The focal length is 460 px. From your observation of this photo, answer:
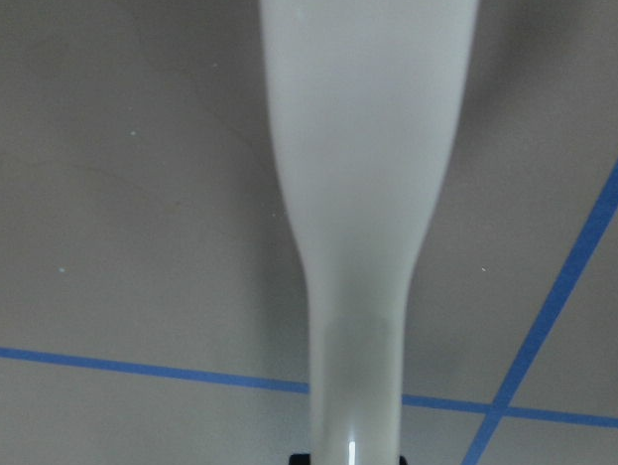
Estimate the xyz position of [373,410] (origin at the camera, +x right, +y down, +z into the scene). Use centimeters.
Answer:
(2.3, 6.3, 16.2)

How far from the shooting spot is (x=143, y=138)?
19.6cm

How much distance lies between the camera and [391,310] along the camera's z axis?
0.171m

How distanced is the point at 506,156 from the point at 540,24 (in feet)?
0.165

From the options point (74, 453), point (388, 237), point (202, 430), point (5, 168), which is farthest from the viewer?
point (74, 453)

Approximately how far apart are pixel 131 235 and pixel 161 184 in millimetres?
37

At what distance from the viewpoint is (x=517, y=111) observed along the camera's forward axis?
0.578 ft

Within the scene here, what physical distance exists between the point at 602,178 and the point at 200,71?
168 millimetres

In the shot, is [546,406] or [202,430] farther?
[202,430]

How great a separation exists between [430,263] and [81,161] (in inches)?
6.61

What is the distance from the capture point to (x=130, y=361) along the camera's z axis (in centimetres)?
28.6

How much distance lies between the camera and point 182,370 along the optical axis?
28.6 cm

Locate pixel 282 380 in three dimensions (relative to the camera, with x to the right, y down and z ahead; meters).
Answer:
(-0.017, 0.091, 0.283)

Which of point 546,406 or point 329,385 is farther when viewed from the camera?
point 546,406

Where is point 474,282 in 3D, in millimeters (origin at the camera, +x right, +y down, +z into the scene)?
(82, 25, 227)

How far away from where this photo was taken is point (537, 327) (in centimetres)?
24.0

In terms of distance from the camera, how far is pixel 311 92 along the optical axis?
0.140 m

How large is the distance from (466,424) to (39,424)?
0.304m

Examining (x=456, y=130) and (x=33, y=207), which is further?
(x=33, y=207)

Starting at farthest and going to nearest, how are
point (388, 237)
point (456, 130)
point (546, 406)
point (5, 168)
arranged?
1. point (546, 406)
2. point (5, 168)
3. point (456, 130)
4. point (388, 237)

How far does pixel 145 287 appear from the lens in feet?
0.813

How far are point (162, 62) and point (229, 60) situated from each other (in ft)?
0.087

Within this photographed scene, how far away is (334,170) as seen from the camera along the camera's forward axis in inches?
5.71
